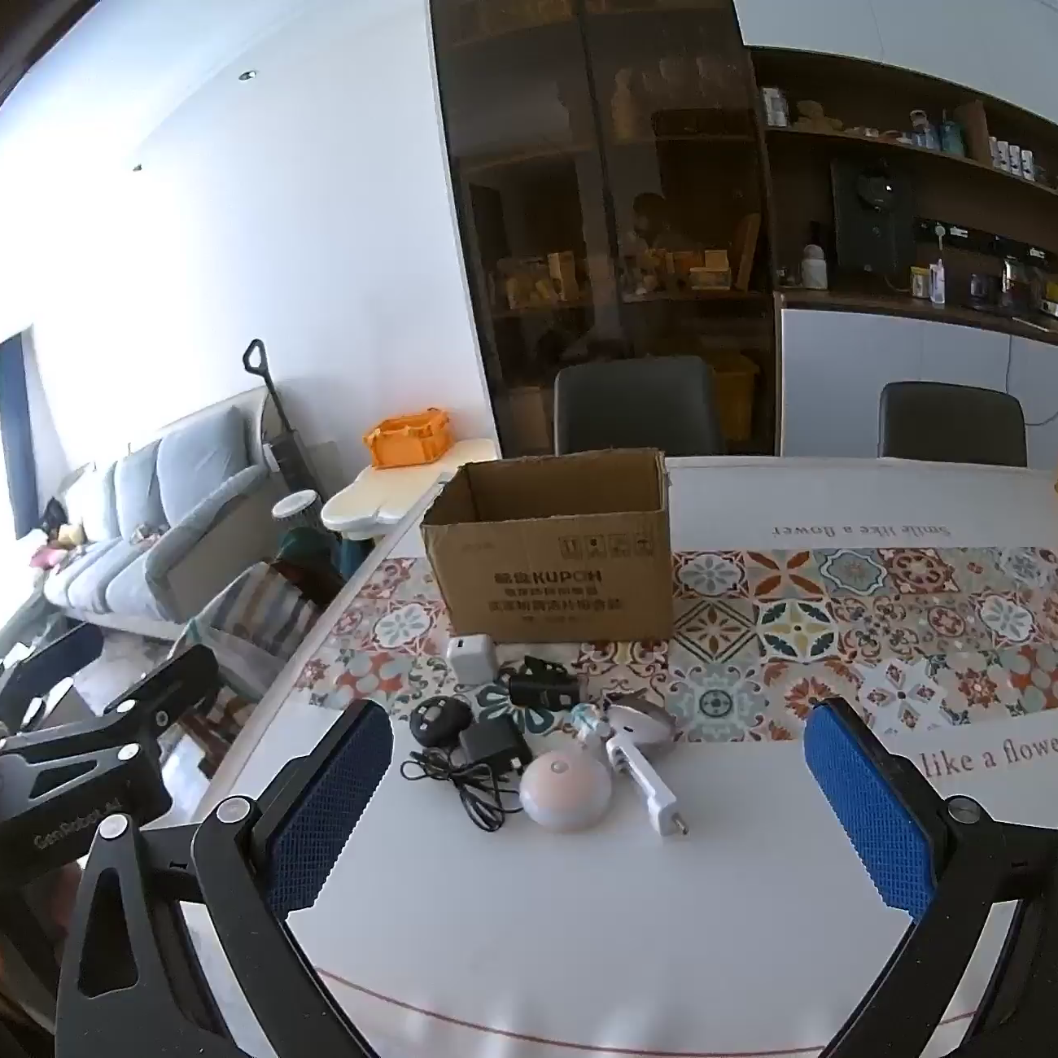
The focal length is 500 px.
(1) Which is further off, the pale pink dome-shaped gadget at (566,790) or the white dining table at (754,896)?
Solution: pale pink dome-shaped gadget
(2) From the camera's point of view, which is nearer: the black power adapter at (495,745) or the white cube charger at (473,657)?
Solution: black power adapter
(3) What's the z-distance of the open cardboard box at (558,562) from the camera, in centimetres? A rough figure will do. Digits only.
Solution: 46
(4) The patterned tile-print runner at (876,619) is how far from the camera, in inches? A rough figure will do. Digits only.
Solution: 19
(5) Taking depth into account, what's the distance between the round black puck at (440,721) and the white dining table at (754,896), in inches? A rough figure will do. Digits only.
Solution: 12
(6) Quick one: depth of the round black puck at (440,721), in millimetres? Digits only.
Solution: 423
